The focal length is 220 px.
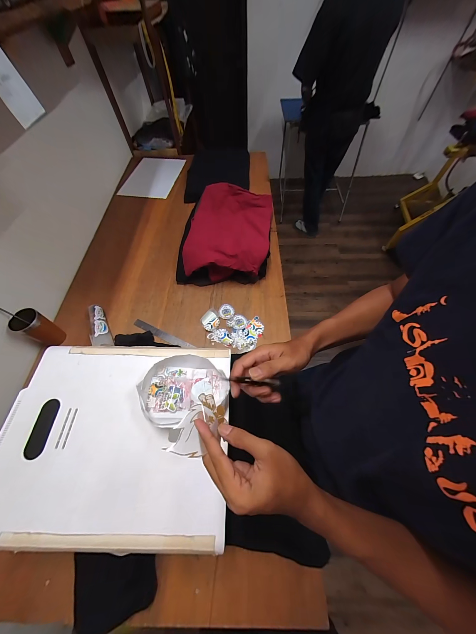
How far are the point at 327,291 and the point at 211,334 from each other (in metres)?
1.37

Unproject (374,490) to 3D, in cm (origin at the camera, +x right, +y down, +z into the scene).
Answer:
(18.5, 23.6, 30.0)

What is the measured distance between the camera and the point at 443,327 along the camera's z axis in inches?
9.27

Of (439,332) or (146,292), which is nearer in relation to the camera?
(439,332)

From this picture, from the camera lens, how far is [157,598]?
48.1cm

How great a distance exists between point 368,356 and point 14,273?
1404mm

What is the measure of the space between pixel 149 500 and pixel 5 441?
353 millimetres

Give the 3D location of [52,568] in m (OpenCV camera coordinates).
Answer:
(-0.439, 0.595, 0.522)

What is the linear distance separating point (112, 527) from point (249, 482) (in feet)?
1.24

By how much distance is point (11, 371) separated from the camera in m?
0.77

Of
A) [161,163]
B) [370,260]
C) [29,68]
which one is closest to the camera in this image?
[29,68]

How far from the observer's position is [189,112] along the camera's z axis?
1.73 metres

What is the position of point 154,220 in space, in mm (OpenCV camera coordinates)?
(-425, -492, 1123)

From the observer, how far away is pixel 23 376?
79.6 cm

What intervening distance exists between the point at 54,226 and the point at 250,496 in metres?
1.42

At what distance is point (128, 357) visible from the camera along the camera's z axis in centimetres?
58.4

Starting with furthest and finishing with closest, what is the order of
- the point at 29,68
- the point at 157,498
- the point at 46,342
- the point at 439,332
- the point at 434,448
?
the point at 29,68
the point at 46,342
the point at 157,498
the point at 439,332
the point at 434,448

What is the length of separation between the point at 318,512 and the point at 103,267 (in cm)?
113.9

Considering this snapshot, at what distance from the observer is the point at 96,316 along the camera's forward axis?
798mm

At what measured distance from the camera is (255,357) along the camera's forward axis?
1.091ft

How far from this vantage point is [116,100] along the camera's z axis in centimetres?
145.5

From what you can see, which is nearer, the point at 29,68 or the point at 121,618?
the point at 121,618
